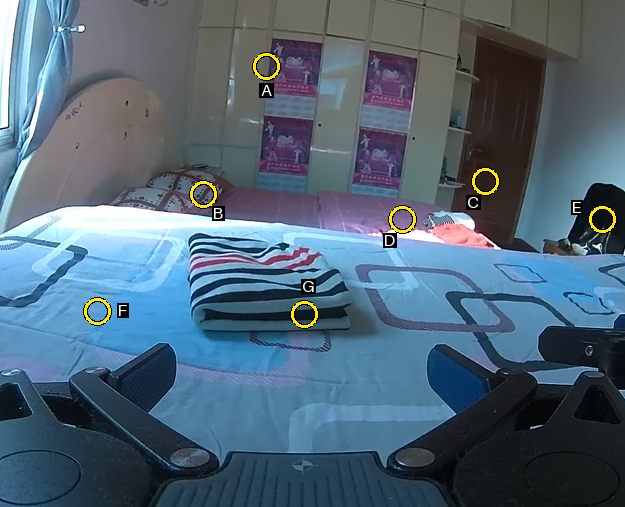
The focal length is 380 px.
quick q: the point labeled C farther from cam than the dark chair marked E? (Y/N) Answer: Y
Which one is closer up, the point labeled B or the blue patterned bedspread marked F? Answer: blue patterned bedspread marked F
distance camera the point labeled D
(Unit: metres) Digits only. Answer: 2.20
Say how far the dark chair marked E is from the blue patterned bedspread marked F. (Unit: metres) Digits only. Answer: 3.28
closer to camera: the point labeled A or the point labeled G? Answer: point labeled G
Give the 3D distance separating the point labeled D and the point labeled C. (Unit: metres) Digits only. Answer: 1.98
